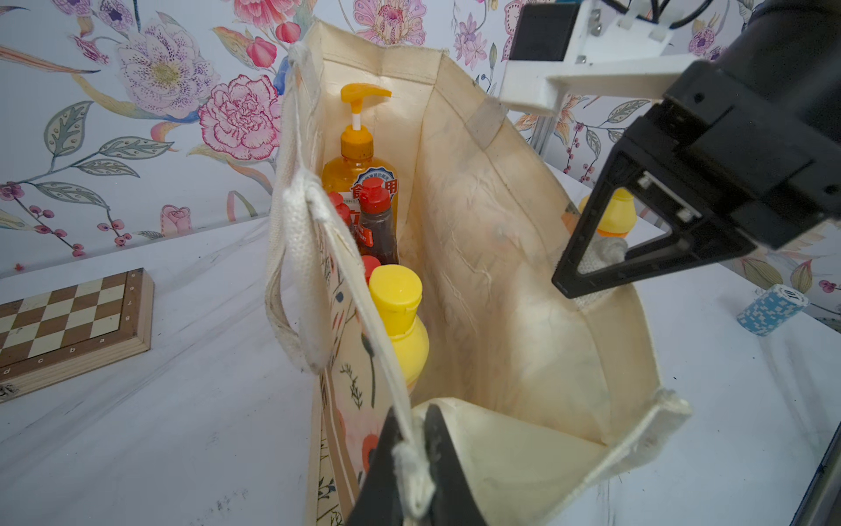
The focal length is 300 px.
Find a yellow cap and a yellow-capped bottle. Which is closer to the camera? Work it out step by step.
Yellow cap: at (357, 139), depth ≈ 30.5 cm
Yellow-capped bottle: at (395, 287), depth ≈ 14.5 cm
Compare the depths: 14.5 < 30.5
Closer to the camera: yellow-capped bottle
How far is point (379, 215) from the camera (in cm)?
28.3
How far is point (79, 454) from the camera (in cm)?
28.9
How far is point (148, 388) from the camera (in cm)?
33.7
